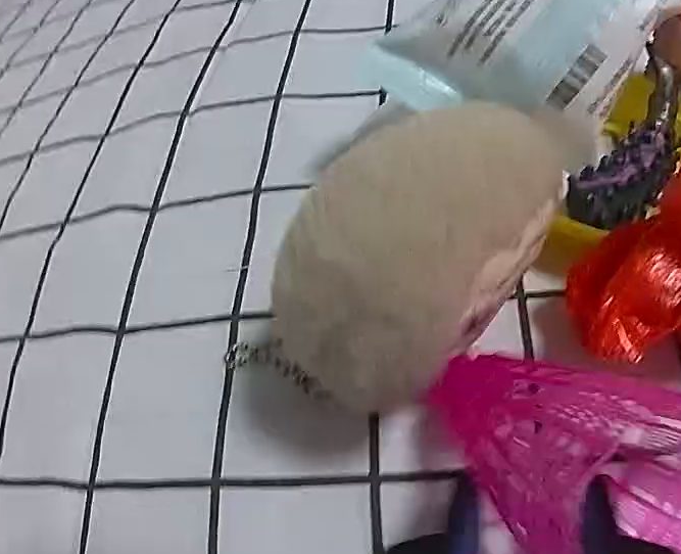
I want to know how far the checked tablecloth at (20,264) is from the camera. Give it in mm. 207 millimetres from the camera.
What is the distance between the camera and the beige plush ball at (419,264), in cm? It's about 10.4 centimetres away.
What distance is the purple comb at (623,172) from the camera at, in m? Roughly 0.154 metres.
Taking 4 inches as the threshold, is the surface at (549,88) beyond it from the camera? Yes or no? yes
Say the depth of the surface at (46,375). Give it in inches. Its depth is about 6.9 inches.
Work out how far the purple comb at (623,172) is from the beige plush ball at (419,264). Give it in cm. About 8.3 centimetres.
